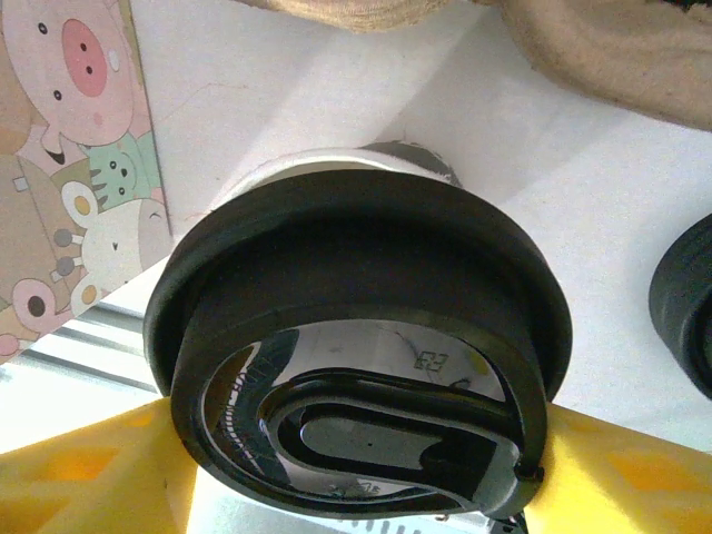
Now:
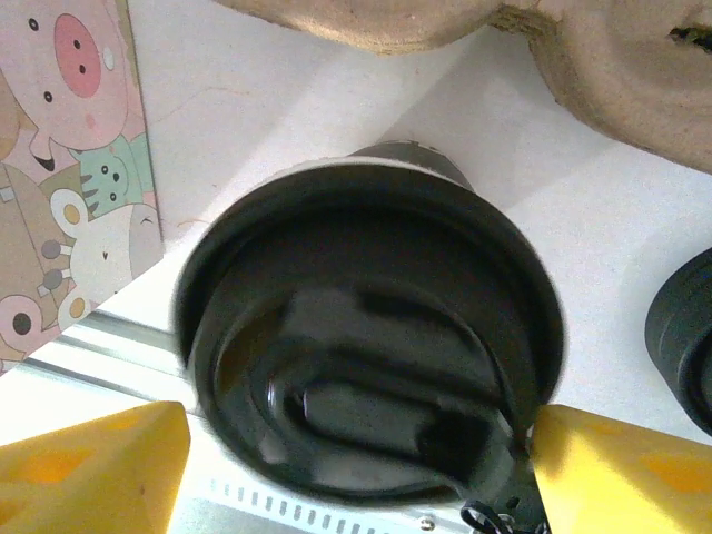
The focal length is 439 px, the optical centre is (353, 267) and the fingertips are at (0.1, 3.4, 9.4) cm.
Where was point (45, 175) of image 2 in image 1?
[56, 167]
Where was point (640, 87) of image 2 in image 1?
[596, 35]
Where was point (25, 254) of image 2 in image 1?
[38, 241]
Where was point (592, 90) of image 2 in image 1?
[549, 41]
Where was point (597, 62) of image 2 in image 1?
[552, 13]
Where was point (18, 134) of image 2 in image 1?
[30, 128]
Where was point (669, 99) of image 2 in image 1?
[626, 44]
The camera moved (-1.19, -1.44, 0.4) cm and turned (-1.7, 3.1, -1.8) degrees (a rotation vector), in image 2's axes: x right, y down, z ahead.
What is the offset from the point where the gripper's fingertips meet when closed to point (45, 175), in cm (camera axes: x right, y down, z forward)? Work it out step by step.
Match in image 1: (56, 167)
Lens distortion: small
Corrected for the turn = (56, 167) rotated by (1.7, -3.1, 1.8) degrees = (21, 139)
Shift in y = 139 − 175 = -36 px
Pixels from centre = 139 − 267 = -128 px
Depth = (focal length × move down − pixels from centre × move ahead) ÷ shift = (439 × (-1.44) − (-128) × 0.4) ÷ (-36) = (-632.16 − (-51.2)) ÷ (-36) = -580.96 ÷ (-36) = 16.1 cm
Right of the camera ≈ -11.5 cm
Down from the camera ≈ -3.4 cm
Offset = (right, down, depth) − fingertips = (-11.5, -3.4, 16.1) − (0.1, 3.4, 9.4) = (-11.6, -6.8, 6.7) cm
Between the fingers? no
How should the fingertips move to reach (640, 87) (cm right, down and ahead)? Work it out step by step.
Match in image 1: (596, 35)
Lens distortion: small
Corrected for the turn = (596, 35) rotated by (1.7, -3.1, 1.8) degrees = (577, 32)
Shift in x = 577 − 640 = -63 px
Pixels from centre = 577 − 353 = 224 px
Depth = (focal length × move right − pixels from centre × move ahead) ÷ shift = (439 × (-1.19) − 224 × 0.4) ÷ (-63) = (-522.41 − 89.6) ÷ (-63) = -612.01 ÷ (-63) = 9.7 cm
Right of the camera = (x − centre x) × depth ÷ focal length = (640 − 353) × 9.7 ÷ 439 = 6.3 cm
Down from the camera = (y − centre y) × depth ÷ focal length = (87 − 267) × 9.7 ÷ 439 = -4.0 cm
Offset = (right, down, depth) − fingertips = (6.3, -4.0, 9.7) − (0.1, 3.4, 9.4) = (6.2, -7.4, 0.3) cm
Between the fingers? no
